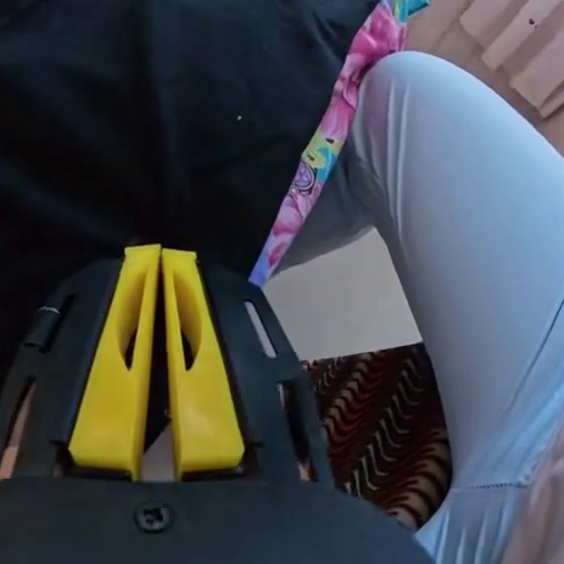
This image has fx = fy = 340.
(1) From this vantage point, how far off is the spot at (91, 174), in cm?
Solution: 16.7 centimetres or so.
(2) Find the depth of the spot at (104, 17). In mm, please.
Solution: 180 millimetres.
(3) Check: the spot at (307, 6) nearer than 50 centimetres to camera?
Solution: yes
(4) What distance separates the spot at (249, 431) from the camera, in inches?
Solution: I'd say 2.8 inches.
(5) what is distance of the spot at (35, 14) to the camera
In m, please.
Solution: 0.154 metres or so.
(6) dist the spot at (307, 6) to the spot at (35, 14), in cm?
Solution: About 26.3 centimetres apart.
